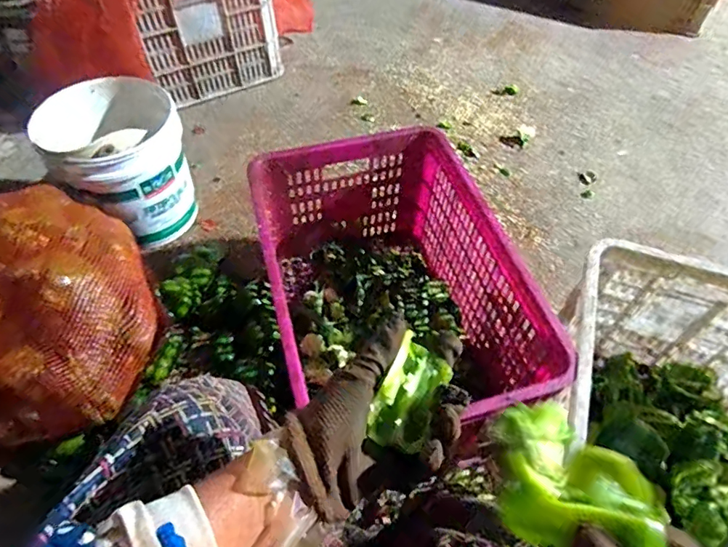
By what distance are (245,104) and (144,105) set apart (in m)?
0.418

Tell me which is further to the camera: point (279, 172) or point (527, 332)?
point (279, 172)

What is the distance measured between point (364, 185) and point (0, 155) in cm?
104.1

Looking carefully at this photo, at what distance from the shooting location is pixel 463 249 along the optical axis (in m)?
0.879

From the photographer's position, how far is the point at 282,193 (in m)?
0.908

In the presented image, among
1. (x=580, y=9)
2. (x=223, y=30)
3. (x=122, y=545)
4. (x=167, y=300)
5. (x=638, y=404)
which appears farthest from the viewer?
(x=580, y=9)

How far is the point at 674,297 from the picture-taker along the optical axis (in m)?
0.768

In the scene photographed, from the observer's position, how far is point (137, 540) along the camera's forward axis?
26.8cm

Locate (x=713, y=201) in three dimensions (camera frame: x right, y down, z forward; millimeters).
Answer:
(843, -174, 1156)

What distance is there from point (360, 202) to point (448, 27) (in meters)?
1.058

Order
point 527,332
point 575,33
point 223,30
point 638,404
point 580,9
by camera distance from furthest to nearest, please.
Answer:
point 580,9
point 575,33
point 223,30
point 638,404
point 527,332

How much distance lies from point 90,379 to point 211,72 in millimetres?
1007

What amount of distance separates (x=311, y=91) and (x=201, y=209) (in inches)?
21.55

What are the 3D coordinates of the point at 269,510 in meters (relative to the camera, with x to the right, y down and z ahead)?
(-0.057, 0.145, 0.293)

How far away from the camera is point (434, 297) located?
95.7 centimetres

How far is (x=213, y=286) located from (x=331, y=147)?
15.47 inches

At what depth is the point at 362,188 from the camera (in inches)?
38.21

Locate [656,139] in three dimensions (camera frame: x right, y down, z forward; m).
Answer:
(0.812, -0.372, 1.330)

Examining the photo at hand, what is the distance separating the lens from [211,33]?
1.322 m

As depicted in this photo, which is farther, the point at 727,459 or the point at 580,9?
the point at 580,9

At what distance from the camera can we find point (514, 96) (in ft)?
4.819

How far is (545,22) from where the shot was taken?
5.361 ft
